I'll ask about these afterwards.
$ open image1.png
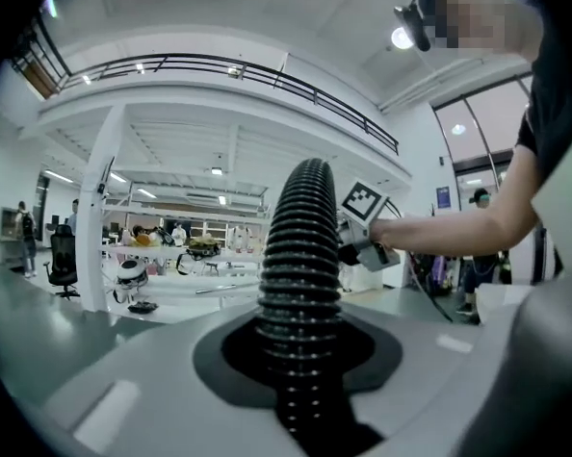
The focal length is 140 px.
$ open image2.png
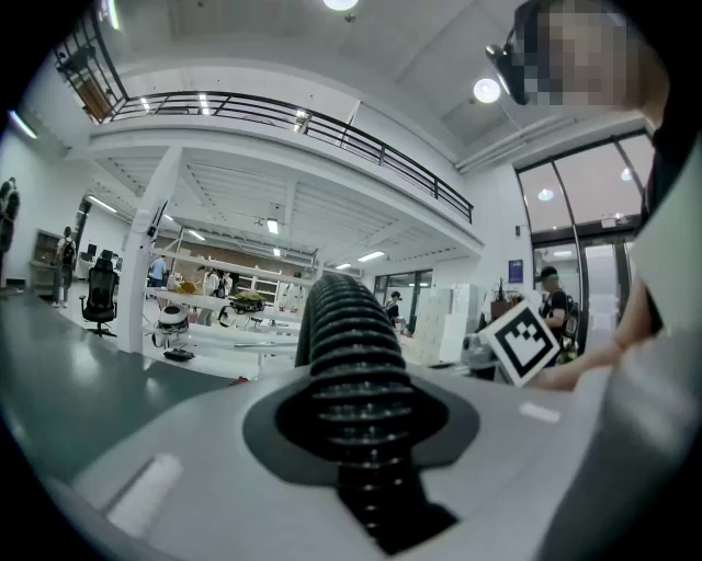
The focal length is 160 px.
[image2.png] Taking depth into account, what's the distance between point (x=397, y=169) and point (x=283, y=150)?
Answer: I get 1.83 m.
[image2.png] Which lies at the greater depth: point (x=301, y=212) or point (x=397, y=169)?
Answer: It's point (x=301, y=212).
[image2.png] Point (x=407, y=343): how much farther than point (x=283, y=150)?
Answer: Approximately 2.61 m.
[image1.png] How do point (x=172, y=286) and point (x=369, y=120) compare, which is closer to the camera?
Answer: It looks like point (x=172, y=286) is nearer.
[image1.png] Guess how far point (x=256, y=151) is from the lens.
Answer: Around 2.66 m.
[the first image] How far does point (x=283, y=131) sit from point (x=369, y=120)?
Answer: Approximately 2.41 m.
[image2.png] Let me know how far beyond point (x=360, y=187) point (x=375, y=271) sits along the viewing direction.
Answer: by 4.84 m
